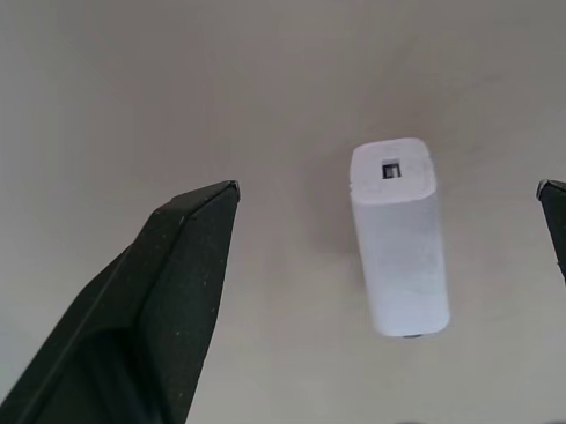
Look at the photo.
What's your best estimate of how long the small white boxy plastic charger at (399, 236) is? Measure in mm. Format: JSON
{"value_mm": 51}

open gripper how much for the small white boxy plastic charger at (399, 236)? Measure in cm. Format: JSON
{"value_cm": 2.0}

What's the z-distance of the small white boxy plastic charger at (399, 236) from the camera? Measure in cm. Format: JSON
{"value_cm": 10.7}

